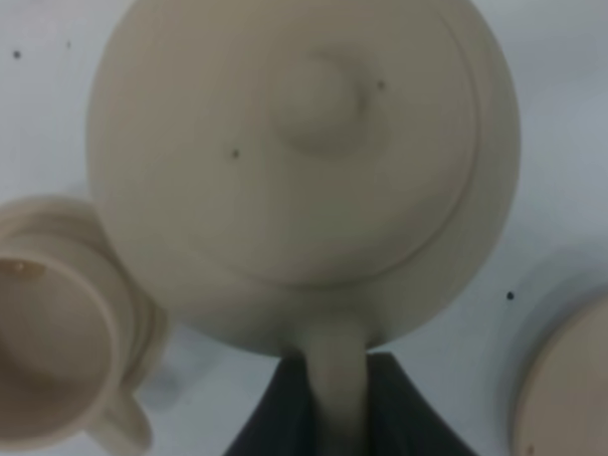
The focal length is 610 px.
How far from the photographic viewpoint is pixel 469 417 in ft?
0.764

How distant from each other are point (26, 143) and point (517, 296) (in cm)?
18.3

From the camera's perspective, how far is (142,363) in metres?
0.207

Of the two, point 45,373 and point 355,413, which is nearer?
point 355,413

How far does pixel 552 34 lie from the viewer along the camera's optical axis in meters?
0.234

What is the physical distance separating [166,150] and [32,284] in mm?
91

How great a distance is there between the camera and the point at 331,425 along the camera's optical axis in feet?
0.332

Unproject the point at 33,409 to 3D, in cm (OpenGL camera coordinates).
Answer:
(-7.7, -5.2, -17.7)

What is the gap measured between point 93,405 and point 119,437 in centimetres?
2.8

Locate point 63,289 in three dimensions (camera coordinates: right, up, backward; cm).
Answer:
(-7.7, -2.0, -20.0)

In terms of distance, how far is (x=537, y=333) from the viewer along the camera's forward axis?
23.9 centimetres

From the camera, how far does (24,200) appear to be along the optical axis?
0.199 m

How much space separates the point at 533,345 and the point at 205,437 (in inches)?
5.06

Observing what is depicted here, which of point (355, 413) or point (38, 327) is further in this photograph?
point (38, 327)

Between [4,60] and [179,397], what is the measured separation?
0.406ft

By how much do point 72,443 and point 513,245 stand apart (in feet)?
0.564

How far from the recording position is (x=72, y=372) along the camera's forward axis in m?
0.197

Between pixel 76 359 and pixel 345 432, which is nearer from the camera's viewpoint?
pixel 345 432

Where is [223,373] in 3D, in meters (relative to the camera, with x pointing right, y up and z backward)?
(-0.028, -0.050, -0.213)

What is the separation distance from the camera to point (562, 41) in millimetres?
235

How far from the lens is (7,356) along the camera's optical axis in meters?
0.196
